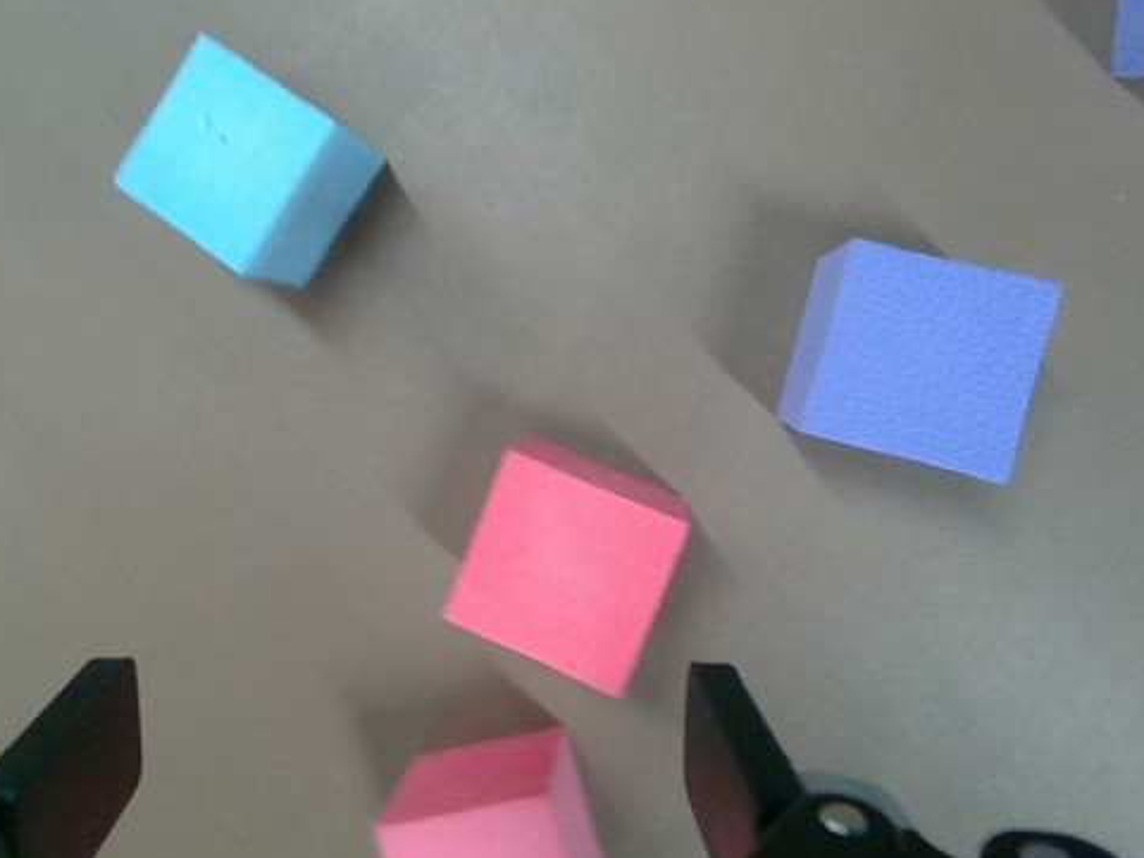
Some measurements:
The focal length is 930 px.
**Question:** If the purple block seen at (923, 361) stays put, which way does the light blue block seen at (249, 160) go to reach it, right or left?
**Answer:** right

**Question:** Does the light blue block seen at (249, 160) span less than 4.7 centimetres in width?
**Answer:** no

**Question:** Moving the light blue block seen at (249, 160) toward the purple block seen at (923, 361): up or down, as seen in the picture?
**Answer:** down

